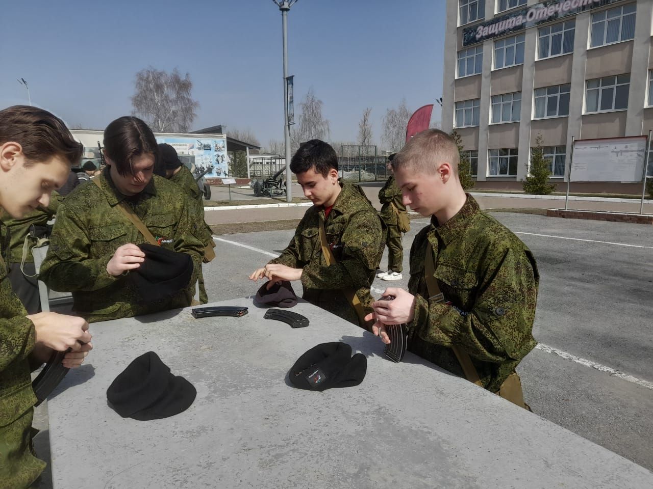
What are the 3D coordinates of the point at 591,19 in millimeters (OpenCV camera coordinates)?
(13662, -11633, 23438)

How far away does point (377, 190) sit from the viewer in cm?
2828

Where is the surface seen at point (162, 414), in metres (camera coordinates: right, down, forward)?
(-0.50, 0.52, 1.38)

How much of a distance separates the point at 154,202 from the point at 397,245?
15.7ft

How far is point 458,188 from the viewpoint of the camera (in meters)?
1.76

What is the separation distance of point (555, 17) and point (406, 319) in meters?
29.0

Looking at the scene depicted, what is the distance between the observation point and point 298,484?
108 centimetres

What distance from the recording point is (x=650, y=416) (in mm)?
2932

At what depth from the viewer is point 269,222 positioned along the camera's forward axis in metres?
13.1

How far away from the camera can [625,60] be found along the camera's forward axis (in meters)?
22.2

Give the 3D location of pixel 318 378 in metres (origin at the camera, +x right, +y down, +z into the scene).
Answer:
(-0.03, 0.46, 1.55)

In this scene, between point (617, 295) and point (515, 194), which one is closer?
point (617, 295)

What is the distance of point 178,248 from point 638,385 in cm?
338

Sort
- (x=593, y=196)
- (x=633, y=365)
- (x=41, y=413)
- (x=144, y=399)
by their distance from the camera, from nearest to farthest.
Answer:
(x=144, y=399) < (x=41, y=413) < (x=633, y=365) < (x=593, y=196)

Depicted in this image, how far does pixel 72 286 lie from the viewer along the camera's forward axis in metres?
2.08

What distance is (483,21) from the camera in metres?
28.1

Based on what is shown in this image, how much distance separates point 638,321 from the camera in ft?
15.4

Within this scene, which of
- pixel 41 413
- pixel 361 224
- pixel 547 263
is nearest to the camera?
pixel 361 224

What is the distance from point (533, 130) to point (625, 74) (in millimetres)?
5060

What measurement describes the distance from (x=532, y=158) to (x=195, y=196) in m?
23.1

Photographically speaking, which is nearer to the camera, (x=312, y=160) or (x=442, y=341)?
(x=442, y=341)

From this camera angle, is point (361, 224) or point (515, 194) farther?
point (515, 194)

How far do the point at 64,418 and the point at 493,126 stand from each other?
98.9 feet
